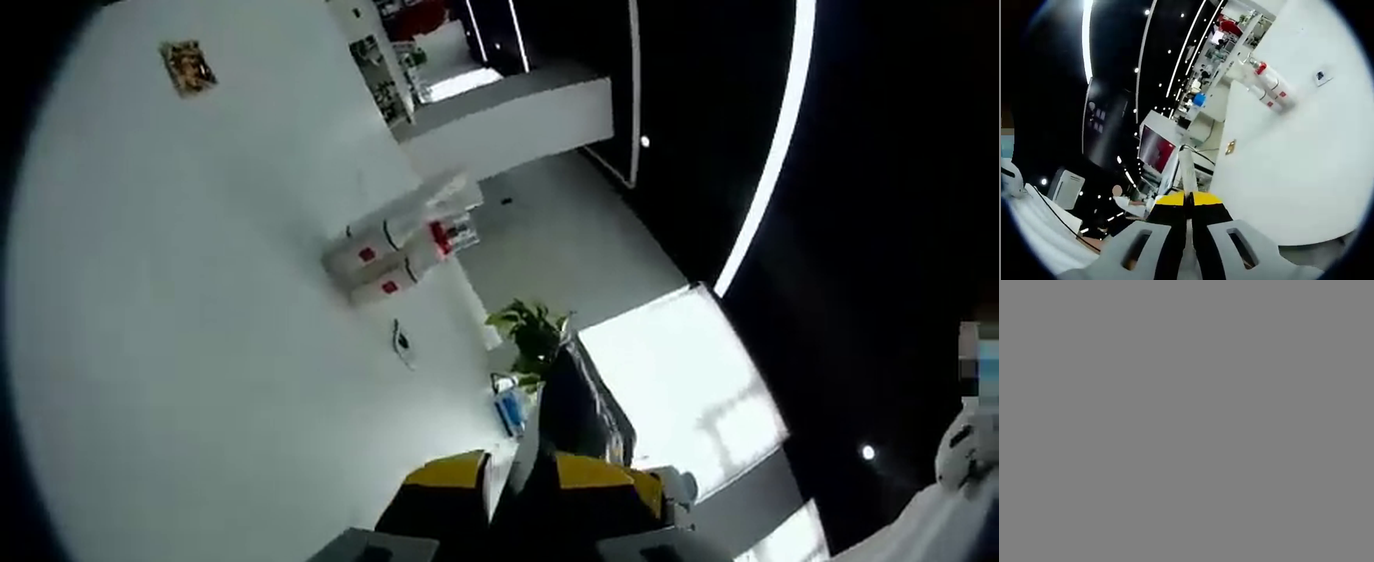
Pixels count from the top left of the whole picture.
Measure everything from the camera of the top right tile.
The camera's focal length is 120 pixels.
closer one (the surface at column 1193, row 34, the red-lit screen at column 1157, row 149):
red-lit screen at column 1157, row 149
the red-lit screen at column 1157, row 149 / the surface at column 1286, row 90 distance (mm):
682
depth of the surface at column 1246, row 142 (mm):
400
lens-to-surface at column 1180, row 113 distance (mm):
5484
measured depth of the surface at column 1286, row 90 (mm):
207
